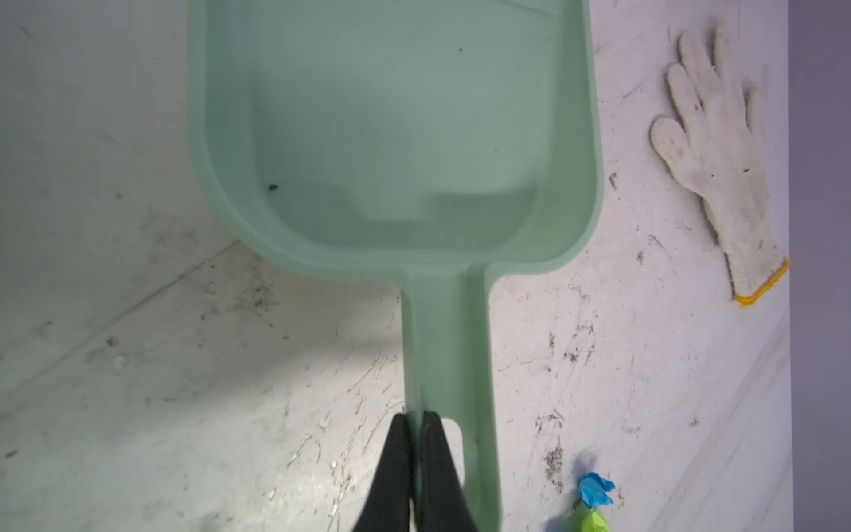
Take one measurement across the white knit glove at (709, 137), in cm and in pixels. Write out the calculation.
Actual size ≈ 17.9 cm
Edge pixels: (695, 37), (729, 270)
Size in pixels = √((729 − 695)² + (270 − 37)²) = 235 px
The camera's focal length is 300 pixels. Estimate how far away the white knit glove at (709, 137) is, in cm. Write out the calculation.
Distance from the camera = focal length × actual size ÷ size in pixels = 300 × 17.9 ÷ 235 = 22.9 cm
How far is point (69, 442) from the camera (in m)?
0.093
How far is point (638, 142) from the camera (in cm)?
20.6
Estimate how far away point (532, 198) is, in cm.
13.6
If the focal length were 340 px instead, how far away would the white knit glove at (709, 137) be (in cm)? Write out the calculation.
Distance from the camera = focal length × actual size ÷ size in pixels = 340 × 17.9 ÷ 235 = 25.9 cm
